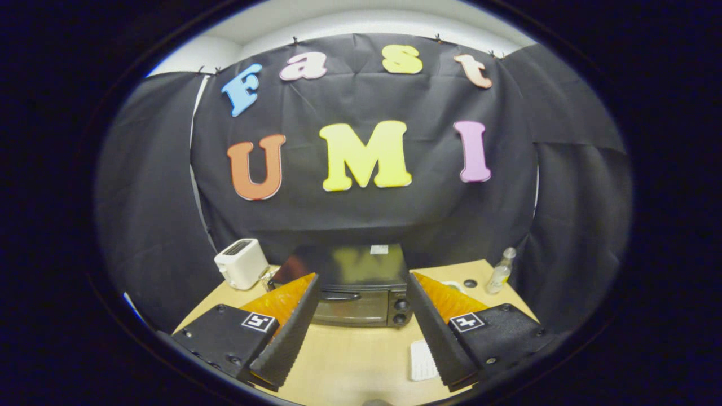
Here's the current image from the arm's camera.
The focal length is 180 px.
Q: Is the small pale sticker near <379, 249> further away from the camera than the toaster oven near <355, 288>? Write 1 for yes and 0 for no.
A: 1
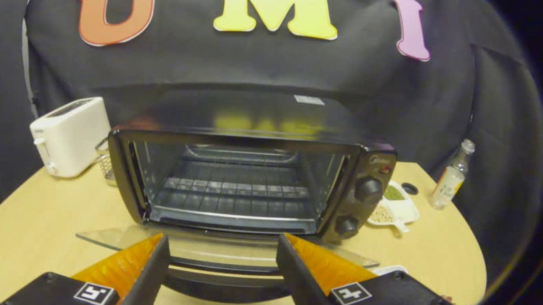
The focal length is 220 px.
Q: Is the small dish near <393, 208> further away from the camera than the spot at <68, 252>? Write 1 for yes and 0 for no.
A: 1
